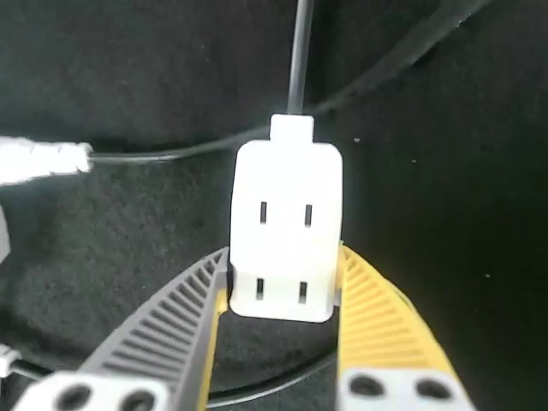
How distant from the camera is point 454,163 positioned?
0.358 feet

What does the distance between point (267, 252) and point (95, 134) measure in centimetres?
6.2

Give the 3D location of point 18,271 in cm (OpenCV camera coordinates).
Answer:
(-8.2, 2.3, 13.0)

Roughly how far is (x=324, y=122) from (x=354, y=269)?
1.65 inches

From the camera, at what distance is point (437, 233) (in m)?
0.11

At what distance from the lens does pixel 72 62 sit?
11.3 cm

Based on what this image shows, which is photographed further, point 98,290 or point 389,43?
point 98,290

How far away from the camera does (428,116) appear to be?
0.11 metres

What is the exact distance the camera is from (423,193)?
0.11 meters

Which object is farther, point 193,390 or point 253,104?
point 253,104

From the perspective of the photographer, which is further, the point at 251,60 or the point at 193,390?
the point at 251,60

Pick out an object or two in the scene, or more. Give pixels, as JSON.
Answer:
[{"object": "white outlet socket", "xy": [288, 214]}]

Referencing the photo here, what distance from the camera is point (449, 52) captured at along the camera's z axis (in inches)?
4.05

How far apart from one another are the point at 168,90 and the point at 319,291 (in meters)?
0.07

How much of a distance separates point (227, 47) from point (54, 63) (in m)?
0.05

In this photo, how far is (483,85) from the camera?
10.4 cm

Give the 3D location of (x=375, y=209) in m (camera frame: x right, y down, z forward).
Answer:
(0.032, 0.002, 0.114)

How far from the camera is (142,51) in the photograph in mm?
111
